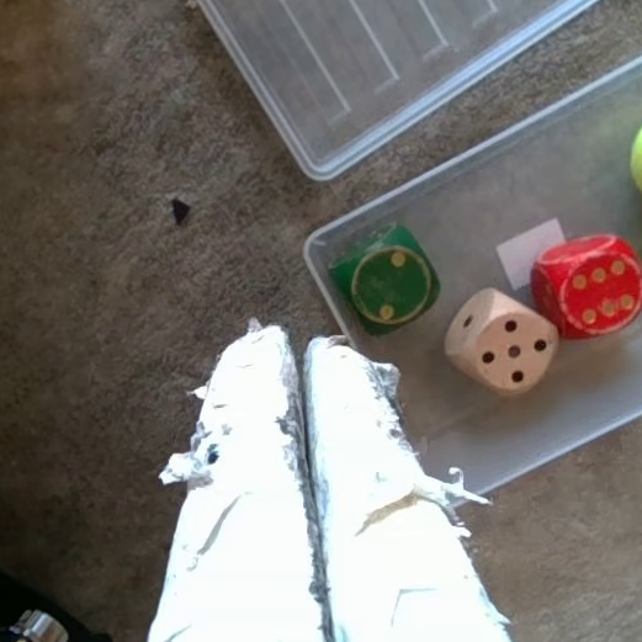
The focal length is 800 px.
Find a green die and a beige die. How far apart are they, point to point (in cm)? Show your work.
Green die: at (382, 277), depth ≈ 44.5 cm
Beige die: at (502, 340), depth ≈ 45.5 cm
Difference in the image plane ≈ 7.8 cm
Depth difference = 45.5 - 44.5 = 1.0 cm
Total distance = sqrt(difference in the image plane^2 + depth difference^2) = sqrt(7.8^2 + 1.0^2) = 7.9 cm
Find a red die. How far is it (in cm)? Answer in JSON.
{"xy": [588, 284], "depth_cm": 44.7}
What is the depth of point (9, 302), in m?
0.512
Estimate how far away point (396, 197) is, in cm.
48.4
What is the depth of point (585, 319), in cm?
45.2
